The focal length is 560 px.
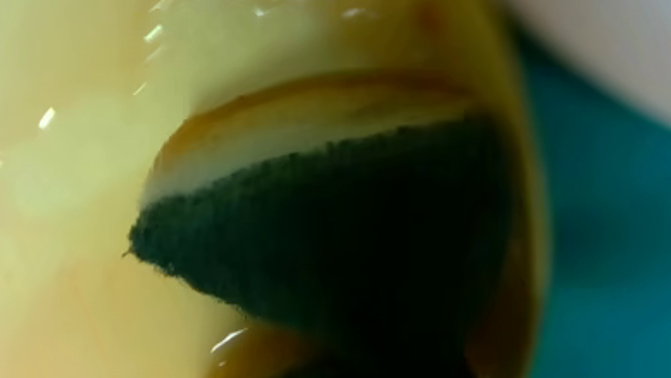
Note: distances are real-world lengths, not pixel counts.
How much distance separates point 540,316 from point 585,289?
1.1 cm

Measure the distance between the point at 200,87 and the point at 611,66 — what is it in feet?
0.225

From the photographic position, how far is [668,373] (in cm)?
10.9

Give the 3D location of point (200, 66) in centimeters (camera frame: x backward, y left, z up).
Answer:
(-9.8, 2.3, 2.1)

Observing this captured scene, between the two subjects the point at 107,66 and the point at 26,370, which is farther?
the point at 26,370

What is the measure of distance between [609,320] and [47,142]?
112 mm

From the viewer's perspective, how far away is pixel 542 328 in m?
0.110

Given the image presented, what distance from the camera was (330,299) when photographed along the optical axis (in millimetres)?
82

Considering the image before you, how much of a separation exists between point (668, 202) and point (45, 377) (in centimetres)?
13.3

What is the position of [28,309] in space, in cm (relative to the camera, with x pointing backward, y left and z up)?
(-12.5, 6.3, -2.5)

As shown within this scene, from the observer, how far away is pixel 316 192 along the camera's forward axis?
79 millimetres

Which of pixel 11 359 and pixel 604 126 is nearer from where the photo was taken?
pixel 604 126

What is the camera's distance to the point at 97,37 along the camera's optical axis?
0.324ft

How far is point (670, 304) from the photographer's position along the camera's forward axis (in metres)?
0.102

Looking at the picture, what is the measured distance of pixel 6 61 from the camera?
0.338 feet

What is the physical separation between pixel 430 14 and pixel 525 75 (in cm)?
1.9

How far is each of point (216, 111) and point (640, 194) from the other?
76 mm

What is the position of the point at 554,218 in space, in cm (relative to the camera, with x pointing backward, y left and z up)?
(-9.9, -4.0, -0.5)

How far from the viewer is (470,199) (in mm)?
74

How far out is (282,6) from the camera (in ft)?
0.300

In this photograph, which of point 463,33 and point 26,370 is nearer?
point 463,33
